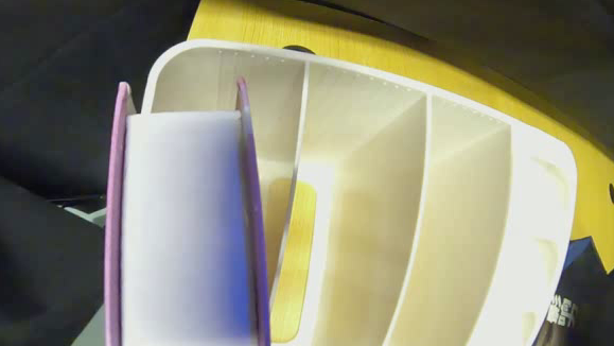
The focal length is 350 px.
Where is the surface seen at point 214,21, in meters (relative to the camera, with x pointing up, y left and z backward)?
(0.224, 0.101, -0.388)

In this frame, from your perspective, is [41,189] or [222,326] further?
[41,189]

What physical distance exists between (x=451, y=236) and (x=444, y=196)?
40 millimetres

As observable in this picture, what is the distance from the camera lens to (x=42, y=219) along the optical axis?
0.429m

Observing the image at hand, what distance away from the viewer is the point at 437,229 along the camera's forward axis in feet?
0.994

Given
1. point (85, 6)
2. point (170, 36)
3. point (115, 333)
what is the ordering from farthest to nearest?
point (170, 36)
point (85, 6)
point (115, 333)

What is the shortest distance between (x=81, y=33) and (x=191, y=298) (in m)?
0.379

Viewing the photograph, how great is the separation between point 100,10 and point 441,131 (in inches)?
14.27

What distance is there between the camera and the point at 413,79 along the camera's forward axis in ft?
1.443

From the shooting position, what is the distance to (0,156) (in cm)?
31.4

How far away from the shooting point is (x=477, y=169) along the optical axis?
259 millimetres

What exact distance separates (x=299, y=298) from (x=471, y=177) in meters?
0.218

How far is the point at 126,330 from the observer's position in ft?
0.215

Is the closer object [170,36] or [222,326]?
[222,326]

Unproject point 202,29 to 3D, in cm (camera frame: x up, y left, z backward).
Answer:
(21.0, 11.6, -38.1)

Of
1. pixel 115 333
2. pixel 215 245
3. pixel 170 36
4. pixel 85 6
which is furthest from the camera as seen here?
pixel 170 36

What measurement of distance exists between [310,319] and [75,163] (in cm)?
44.5

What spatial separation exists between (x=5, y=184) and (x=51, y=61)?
0.217 metres

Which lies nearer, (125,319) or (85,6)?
(125,319)

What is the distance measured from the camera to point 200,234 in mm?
85

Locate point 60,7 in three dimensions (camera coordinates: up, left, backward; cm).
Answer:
(20.9, 22.7, -24.5)

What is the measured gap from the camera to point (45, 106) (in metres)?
0.330

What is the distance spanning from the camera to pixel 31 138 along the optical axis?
0.345 m
